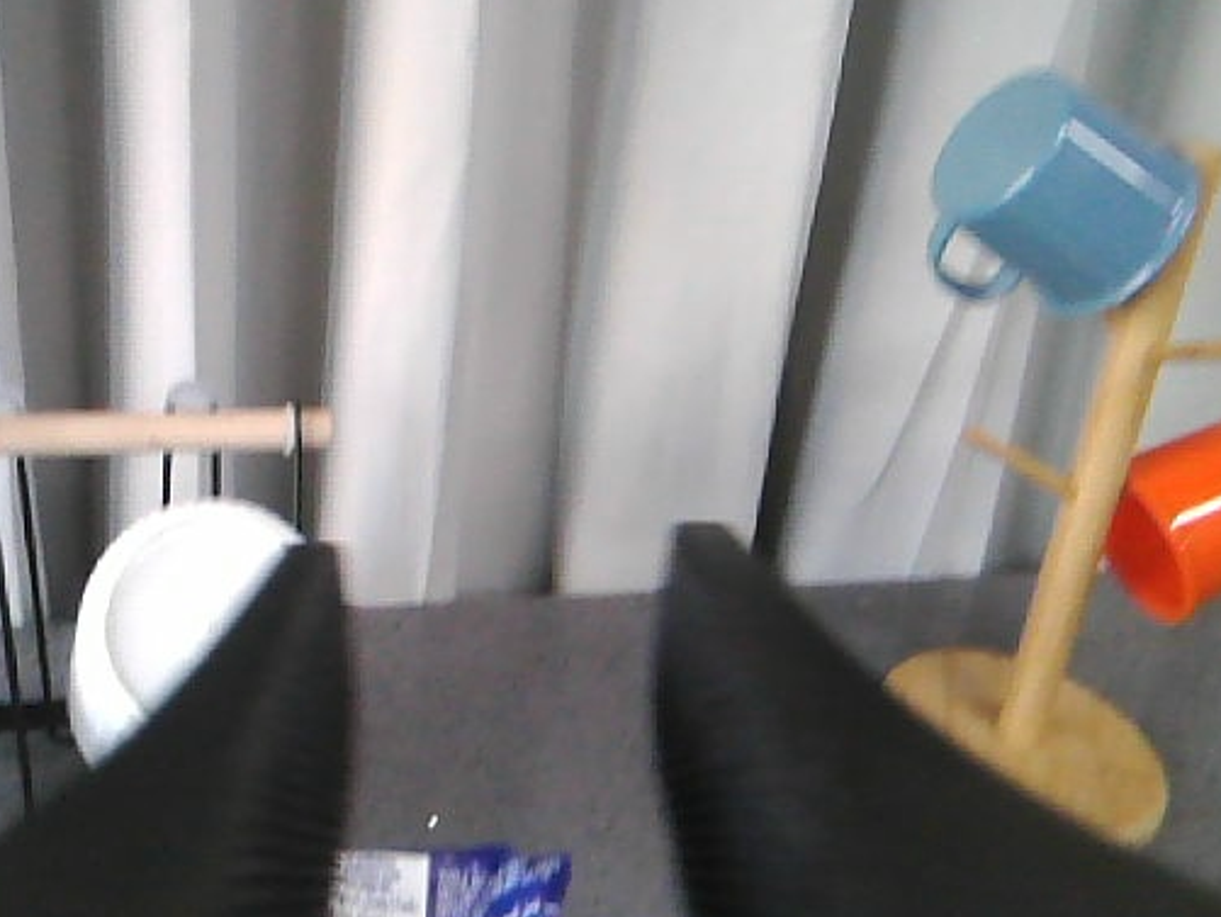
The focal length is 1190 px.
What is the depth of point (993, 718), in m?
0.579
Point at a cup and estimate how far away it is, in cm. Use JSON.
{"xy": [1081, 203], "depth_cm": 45.8}
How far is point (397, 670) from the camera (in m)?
0.597
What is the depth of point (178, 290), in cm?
54.9
